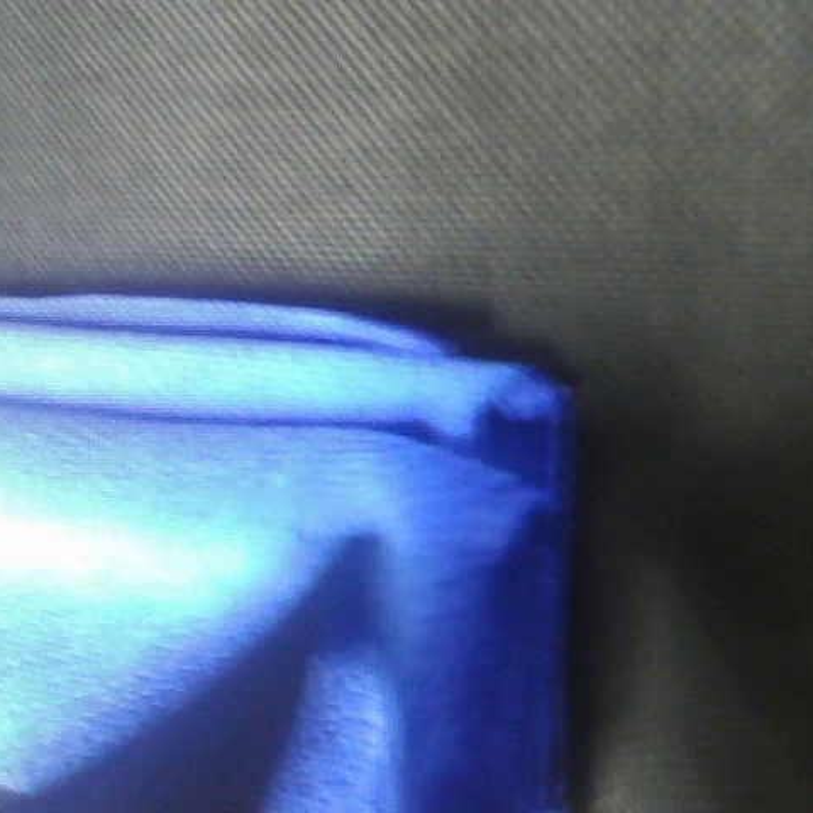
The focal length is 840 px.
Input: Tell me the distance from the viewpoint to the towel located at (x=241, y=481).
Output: 13.9 cm
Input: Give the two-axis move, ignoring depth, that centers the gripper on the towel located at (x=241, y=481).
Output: left by 3.9 cm / up by 0.7 cm
